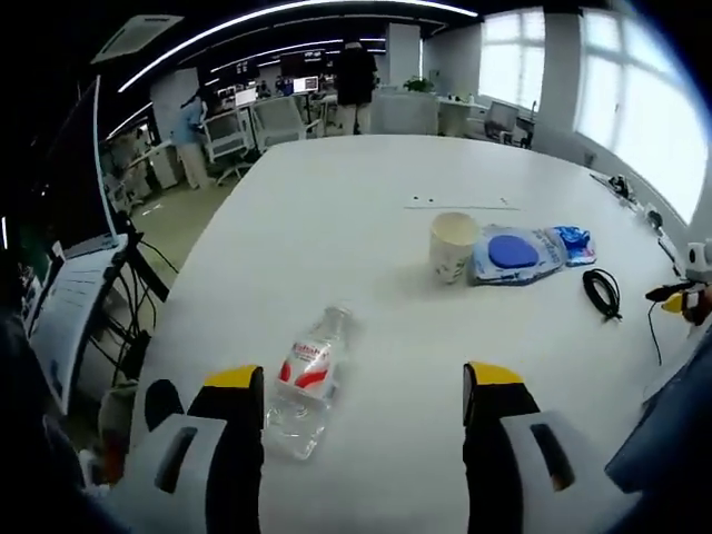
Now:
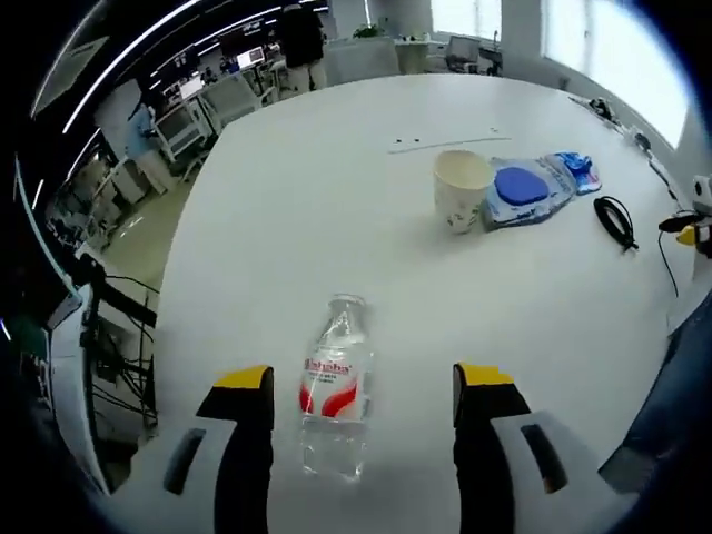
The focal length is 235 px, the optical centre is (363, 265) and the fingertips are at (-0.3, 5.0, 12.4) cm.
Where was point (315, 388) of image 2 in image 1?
[297, 364]
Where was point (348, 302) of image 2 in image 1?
[341, 312]
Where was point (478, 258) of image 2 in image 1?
[460, 307]
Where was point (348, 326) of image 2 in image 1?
[337, 328]
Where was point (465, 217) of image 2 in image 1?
[450, 269]
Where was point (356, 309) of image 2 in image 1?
[345, 320]
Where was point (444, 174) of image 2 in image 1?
[439, 231]
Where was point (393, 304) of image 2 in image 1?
[376, 326]
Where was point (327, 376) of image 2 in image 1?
[310, 357]
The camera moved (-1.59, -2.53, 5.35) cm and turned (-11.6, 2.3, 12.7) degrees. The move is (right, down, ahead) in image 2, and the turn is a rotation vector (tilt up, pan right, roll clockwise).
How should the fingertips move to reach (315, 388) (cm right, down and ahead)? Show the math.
In image 1: (297, 364)
Lens distortion: noticeable, but triangulation still works here
Without the rotation = (297, 364) rotated by (11.6, -2.3, -12.7) degrees = (309, 325)
Shift in y = 325 - 388 = -63 px
Pixels from centre = 325 - 265 = 60 px
Depth = (focal length · move down - pixels from centre · move ahead) / shift = (235 · (-2.53) - 60 · 5.35) / (-63) = (-594.55 - 321) / (-63) = -915.55 / (-63) = 14.5 cm
Right of the camera ≈ -3.4 cm
Down from the camera ≈ 8.6 cm
From the fingertips = (right, down, depth) - fingertips = (-3.4, 8.6, 14.5) - (-0.3, 5.0, 12.4) = (-3.1, 3.6, 2.1) cm
Between the fingers? no
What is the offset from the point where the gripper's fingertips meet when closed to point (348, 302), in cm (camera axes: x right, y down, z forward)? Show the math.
In image 1: (341, 312)
Lens distortion: small
Without the rotation = (341, 312) rotated by (11.6, -2.3, -12.7) degrees = (338, 269)
Shift in y = 269 - 302 = -33 px
Pixels from centre = 269 - 265 = 4 px
Depth = (focal length · move down - pixels from centre · move ahead) / shift = (235 · (-2.53) - 4 · 5.35) / (-33) = (-594.55 - 21.4) / (-33) = -615.95 / (-33) = 18.7 cm
Right of the camera = (x - centre x) · depth / focal length = (348 - 363) · 18.7 / 235 = -1.2 cm
Down from the camera = (y - centre y) · depth / focal length = (302 - 265) · 18.7 / 235 = 2.9 cm
From the fingertips = (right, down, depth) - fingertips = (-1.2, 2.9, 18.7) - (-0.3, 5.0, 12.4) = (-0.9, -2.1, 6.3) cm
Between the fingers? no
